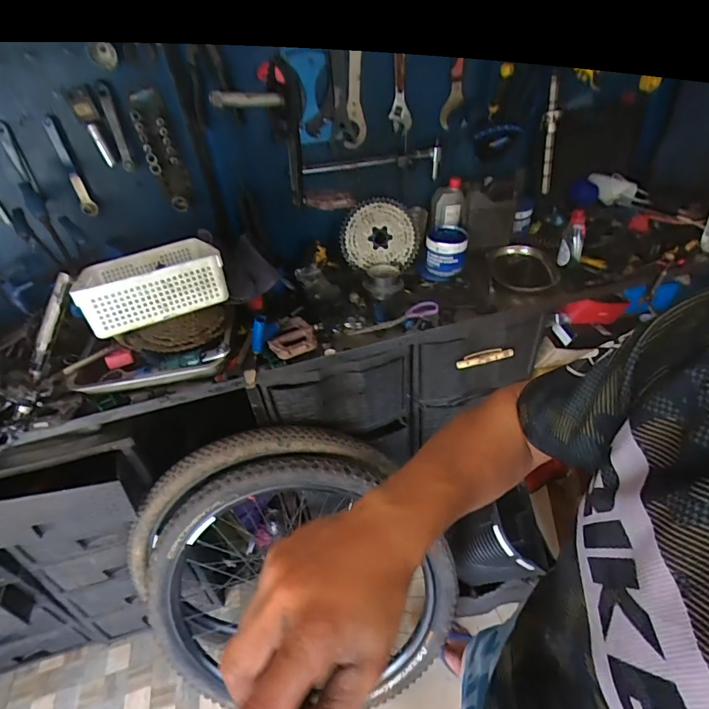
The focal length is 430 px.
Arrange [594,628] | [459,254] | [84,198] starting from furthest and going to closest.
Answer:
[459,254]
[84,198]
[594,628]

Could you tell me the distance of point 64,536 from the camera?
3.248 ft

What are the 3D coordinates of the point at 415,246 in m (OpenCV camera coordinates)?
(0.160, -0.283, 1.135)

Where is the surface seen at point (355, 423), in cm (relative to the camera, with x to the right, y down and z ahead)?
(0.3, 16.9, 105.8)

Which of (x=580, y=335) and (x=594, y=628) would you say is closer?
(x=594, y=628)

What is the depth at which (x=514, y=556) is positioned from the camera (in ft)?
3.34

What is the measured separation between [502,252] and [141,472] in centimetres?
103.6

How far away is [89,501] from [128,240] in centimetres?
57.3

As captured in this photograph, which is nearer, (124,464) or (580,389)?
(580,389)

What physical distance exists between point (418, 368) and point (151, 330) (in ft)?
1.86

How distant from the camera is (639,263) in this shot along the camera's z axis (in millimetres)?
1038

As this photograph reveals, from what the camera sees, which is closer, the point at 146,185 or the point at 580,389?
the point at 580,389

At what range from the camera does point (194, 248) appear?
994 millimetres

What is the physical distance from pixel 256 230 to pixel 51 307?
50.8 centimetres

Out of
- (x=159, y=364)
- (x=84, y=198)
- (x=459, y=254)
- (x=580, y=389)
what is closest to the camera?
(x=580, y=389)

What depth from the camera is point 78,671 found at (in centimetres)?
125.0

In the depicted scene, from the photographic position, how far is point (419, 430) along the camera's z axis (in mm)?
1118

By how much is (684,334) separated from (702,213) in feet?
3.75

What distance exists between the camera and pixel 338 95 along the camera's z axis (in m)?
0.89

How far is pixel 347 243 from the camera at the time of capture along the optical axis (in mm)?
1115

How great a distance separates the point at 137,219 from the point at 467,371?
84.4cm

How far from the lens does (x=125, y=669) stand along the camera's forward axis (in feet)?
4.08

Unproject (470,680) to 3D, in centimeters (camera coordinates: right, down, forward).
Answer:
(15.9, 44.9, 59.7)
